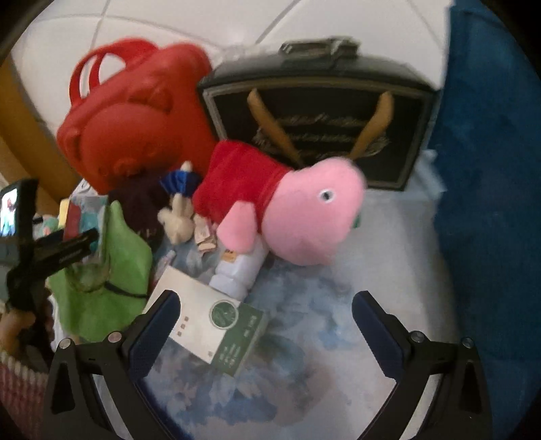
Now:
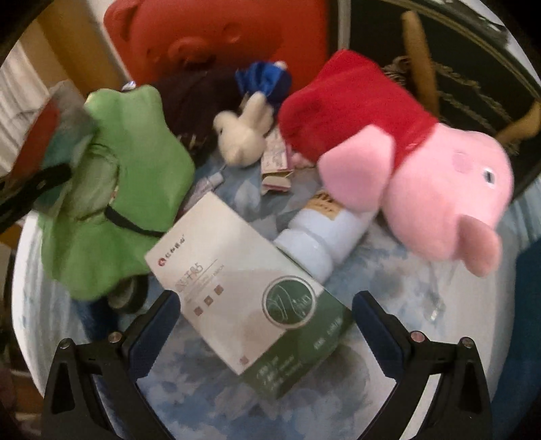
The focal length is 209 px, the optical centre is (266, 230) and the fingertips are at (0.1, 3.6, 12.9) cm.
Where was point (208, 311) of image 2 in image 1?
[184, 332]
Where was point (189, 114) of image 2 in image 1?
[140, 215]
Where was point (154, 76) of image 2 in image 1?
[109, 188]
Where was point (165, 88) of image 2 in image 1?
[120, 199]
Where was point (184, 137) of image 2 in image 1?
[142, 232]
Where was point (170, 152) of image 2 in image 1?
[134, 242]
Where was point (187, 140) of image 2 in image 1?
[144, 233]
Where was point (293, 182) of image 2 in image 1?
[217, 243]
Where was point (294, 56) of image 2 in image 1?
[193, 154]
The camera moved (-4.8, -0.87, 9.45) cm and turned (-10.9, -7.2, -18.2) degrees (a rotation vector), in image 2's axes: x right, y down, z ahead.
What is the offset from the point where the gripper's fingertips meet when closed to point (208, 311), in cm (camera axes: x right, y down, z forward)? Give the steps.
In image 1: (184, 332)
Lens distortion: too large to triangulate
Depth by eye: about 11.6 cm
Right of the camera: about -3.5 cm
Down from the camera: about 4.9 cm
Offset = (right, down, depth) - fingertips = (-3.5, 4.9, 11.6) - (0.1, 3.6, 12.9) = (-3.6, 1.3, -1.3) cm
Is that point where the fingertips would close? maybe
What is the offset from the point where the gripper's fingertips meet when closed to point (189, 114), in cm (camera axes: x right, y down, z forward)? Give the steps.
In image 1: (140, 215)
Lens distortion: too large to triangulate
Depth by eye: about 15.6 cm
Right of the camera: about -6.8 cm
Down from the camera: about -10.3 cm
Offset = (right, down, depth) - fingertips = (-6.8, -10.3, 15.6) - (0.1, 3.6, 12.9) = (-6.9, -13.9, 2.7) cm
Is that point where the fingertips would close? no
